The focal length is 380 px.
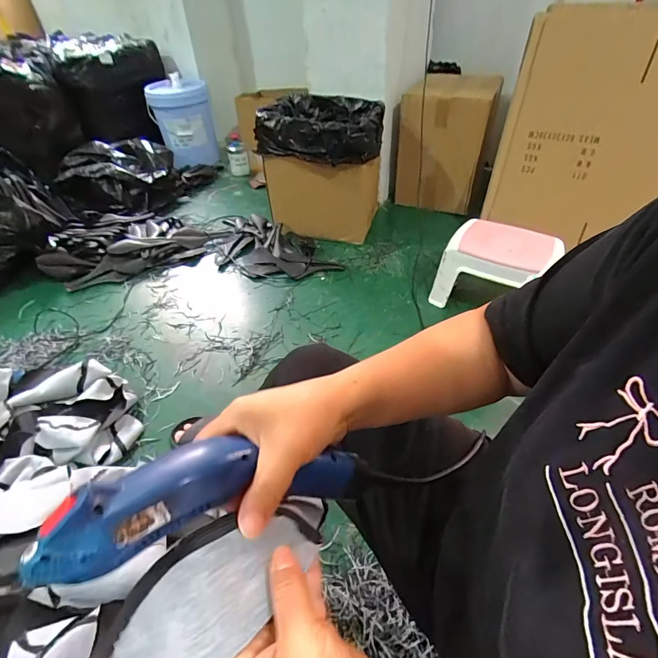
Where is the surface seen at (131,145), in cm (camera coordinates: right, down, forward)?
(-82.1, -76.3, 156.7)

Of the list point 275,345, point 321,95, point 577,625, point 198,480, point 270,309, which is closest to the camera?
point 577,625

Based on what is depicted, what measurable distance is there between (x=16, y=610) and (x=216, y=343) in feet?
2.141

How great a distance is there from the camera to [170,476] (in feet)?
0.770

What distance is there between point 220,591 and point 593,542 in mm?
213

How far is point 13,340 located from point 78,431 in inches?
19.41

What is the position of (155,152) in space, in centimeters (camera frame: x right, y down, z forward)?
(-76.2, -77.8, 165.8)

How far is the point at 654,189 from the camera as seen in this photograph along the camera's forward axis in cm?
110.1

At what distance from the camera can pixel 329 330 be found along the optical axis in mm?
1106

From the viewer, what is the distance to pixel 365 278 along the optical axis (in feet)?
4.158

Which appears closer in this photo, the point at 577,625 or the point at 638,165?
the point at 577,625

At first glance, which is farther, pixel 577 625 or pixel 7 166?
pixel 7 166

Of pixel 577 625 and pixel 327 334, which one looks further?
pixel 327 334

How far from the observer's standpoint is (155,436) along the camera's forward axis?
0.872 metres

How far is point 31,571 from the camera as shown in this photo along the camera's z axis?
0.661ft

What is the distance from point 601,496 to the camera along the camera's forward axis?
0.664 ft

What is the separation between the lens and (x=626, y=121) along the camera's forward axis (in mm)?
1082

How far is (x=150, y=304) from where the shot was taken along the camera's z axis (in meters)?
1.205

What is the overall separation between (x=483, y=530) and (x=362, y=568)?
1.559ft

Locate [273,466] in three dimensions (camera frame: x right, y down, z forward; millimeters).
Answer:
(-36, 89, 245)

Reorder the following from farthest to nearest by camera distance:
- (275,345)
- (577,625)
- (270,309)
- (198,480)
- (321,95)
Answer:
(321,95) > (270,309) > (275,345) > (198,480) > (577,625)

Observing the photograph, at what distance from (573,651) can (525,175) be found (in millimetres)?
1328

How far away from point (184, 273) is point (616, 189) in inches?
55.28
